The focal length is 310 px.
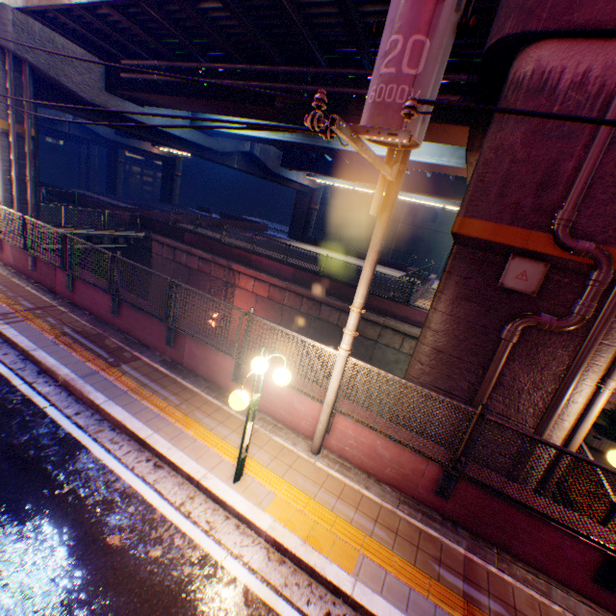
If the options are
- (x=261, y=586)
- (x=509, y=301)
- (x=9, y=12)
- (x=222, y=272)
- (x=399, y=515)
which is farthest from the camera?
(x=222, y=272)

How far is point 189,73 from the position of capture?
13195 mm

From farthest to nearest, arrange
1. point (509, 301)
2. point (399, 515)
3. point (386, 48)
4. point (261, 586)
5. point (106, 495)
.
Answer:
point (509, 301)
point (399, 515)
point (106, 495)
point (261, 586)
point (386, 48)

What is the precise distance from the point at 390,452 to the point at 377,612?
7.42 ft

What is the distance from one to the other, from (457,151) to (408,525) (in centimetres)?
1461

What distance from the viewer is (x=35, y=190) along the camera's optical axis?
1512 centimetres

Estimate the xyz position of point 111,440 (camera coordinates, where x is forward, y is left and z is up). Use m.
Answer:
(5.66, 3.62, -2.43)

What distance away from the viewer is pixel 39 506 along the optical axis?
14.3 feet

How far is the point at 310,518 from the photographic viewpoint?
4.91 metres

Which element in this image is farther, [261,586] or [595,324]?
[595,324]

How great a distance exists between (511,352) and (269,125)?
5772mm

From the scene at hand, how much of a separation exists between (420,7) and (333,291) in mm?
14399

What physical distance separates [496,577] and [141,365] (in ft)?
26.6

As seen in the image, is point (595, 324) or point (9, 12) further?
point (9, 12)

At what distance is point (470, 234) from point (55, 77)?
61.8 ft

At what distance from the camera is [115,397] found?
6.45 meters

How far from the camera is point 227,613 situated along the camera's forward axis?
12.3 feet

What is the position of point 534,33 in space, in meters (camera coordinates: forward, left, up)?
(4.87, -3.58, 4.35)

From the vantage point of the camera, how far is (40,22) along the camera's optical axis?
42.7 ft

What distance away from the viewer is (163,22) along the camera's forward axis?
1041cm

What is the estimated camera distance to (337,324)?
17406 millimetres

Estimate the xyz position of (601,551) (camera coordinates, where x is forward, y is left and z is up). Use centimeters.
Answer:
(448, -427, -355)

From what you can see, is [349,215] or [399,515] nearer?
[399,515]
